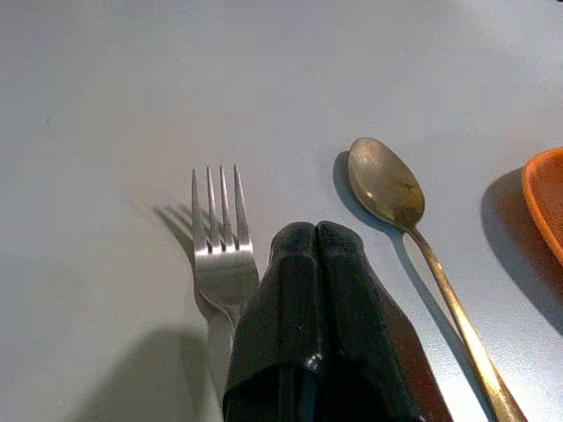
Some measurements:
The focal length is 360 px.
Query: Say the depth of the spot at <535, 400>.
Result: About 0.133 m
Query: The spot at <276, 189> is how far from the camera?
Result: About 0.190 m
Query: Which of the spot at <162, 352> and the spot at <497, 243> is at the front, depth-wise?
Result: The spot at <162, 352>
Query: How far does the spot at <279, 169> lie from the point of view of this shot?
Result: About 0.201 m
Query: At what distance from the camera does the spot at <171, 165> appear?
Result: About 0.191 m
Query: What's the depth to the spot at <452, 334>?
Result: About 0.146 m
